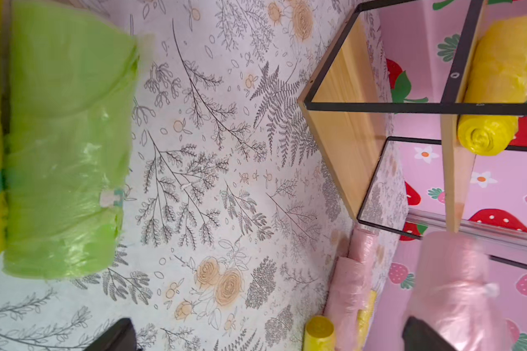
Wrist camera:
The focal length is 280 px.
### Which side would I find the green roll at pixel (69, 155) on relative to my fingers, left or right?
Left.

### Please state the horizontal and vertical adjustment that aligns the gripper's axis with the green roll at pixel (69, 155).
10.4 cm to the left and 3.2 cm up.

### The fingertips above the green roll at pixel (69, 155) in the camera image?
No.

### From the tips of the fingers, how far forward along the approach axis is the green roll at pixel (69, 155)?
6.6 cm.

